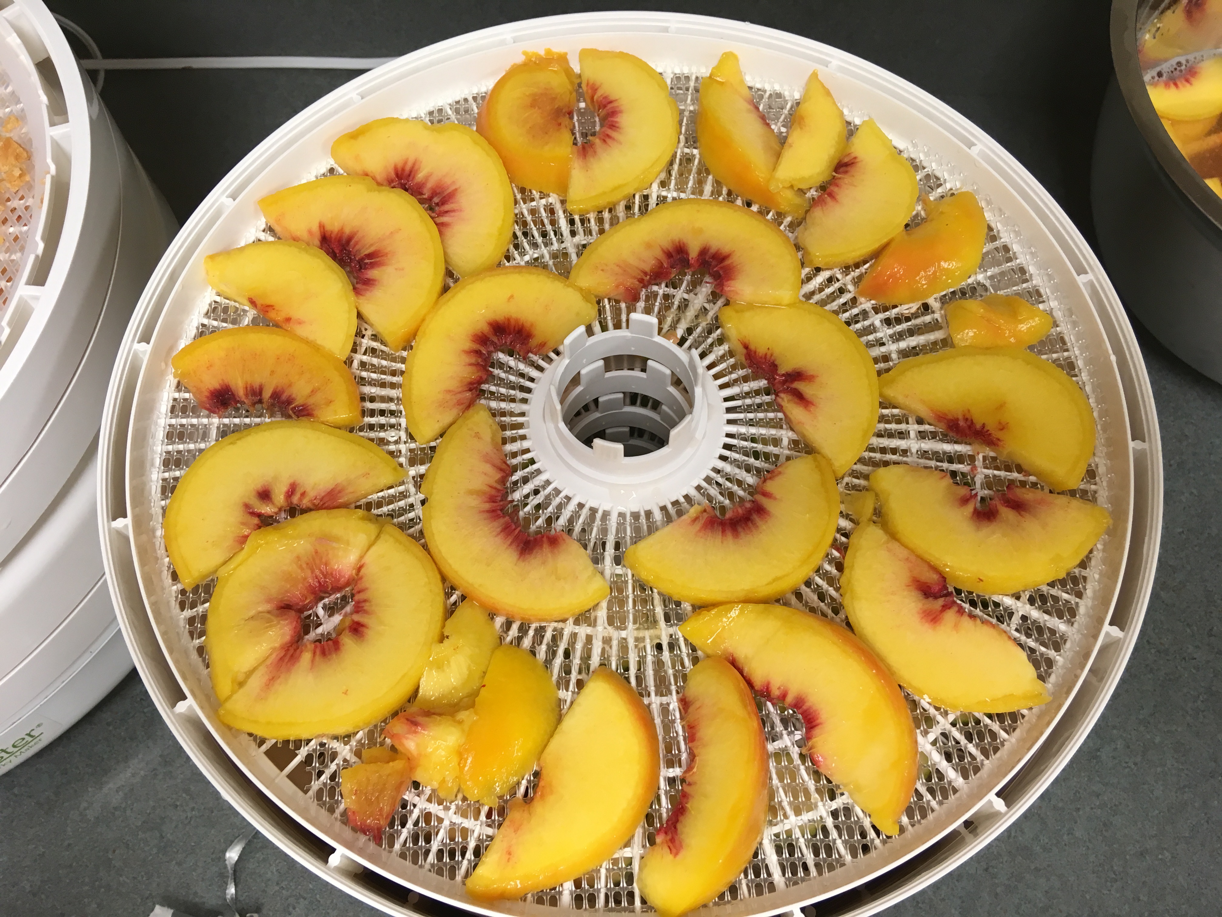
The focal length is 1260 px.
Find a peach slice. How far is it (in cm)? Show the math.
Position in the image: (265, 487)
Opposite edges: (165, 531), (370, 443)
Apparent size = √((370 − 165)² + (531 − 443)²) = 223 px
True size ≈ 7.2 cm
Distance = focal length × true size ÷ apparent size = 1260 × 7.2 ÷ 223 = 40.7 cm
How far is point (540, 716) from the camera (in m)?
0.384
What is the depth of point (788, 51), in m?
0.468
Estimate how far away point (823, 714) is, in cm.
37.9
